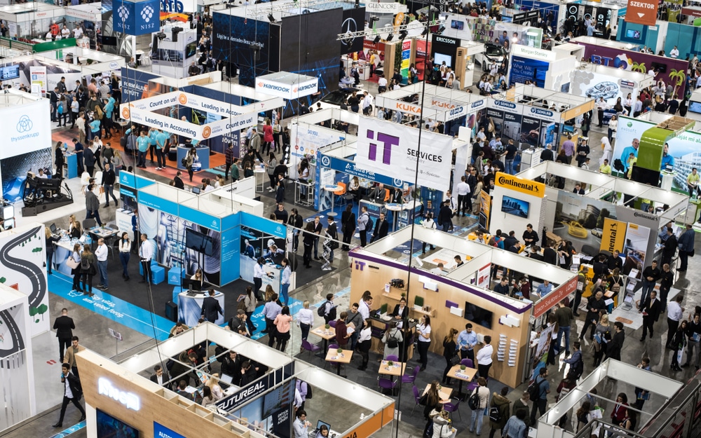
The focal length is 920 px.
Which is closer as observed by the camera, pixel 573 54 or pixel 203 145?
pixel 203 145

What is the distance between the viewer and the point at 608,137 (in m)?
25.2

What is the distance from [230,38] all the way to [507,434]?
798 inches

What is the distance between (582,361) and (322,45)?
58.5 feet

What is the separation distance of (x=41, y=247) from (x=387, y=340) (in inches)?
227

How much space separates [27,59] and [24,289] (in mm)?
14595

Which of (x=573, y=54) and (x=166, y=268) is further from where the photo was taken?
(x=573, y=54)

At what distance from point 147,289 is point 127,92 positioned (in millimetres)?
10646

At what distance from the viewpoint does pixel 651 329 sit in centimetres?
1631

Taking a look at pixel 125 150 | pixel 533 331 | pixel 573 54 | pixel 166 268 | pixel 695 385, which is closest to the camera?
pixel 695 385

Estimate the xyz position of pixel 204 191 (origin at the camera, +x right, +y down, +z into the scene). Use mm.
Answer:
(-2953, -552, 18656)

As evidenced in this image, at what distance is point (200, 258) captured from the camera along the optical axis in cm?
1775

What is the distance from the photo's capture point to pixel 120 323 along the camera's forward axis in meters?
16.0

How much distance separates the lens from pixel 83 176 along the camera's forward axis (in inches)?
809

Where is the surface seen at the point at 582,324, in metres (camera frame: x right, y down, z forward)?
(4.22, 1.91, 16.77)

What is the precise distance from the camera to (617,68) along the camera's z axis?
97.2 ft

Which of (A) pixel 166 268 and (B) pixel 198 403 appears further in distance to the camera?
(A) pixel 166 268

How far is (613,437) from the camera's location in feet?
38.1

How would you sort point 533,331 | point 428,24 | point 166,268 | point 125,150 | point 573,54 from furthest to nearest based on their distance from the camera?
point 573,54, point 125,150, point 166,268, point 533,331, point 428,24

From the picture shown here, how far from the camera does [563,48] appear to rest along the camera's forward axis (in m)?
30.5

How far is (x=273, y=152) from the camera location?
23.9m

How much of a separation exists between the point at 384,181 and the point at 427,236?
12.4 feet

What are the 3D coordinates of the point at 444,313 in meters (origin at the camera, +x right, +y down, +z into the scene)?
(1.55, 1.57, 15.27)
